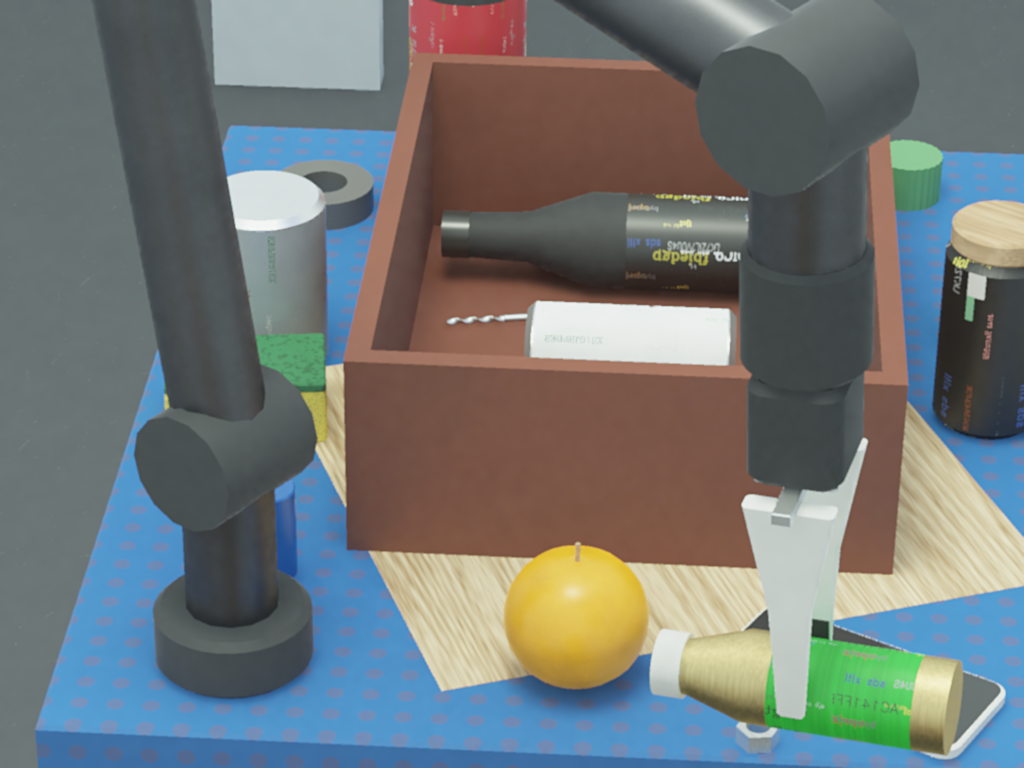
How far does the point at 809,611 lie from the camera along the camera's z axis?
139.1 cm

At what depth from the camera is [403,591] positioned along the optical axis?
5.736ft

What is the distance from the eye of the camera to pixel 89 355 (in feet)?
12.746

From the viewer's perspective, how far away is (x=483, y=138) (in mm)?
2081

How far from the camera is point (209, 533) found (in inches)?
64.12

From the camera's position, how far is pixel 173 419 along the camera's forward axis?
1.592m

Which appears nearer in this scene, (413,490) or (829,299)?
(829,299)

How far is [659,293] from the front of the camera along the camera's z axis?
2037 millimetres

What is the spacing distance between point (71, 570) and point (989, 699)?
1.964 meters

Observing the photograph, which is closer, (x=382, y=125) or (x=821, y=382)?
(x=821, y=382)

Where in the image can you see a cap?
(916, 175)

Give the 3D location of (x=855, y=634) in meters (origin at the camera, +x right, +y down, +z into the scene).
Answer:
(0.181, 0.132, 1.703)

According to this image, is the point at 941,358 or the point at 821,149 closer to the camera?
the point at 821,149

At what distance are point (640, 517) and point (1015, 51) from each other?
119.89 inches

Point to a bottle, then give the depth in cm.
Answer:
(835, 687), 142.4 cm

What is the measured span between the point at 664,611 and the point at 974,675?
6.76 inches

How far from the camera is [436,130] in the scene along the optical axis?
208.0 cm

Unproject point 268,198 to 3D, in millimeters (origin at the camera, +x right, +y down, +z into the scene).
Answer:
(-144, -110, 1910)

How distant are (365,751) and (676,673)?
0.791 ft
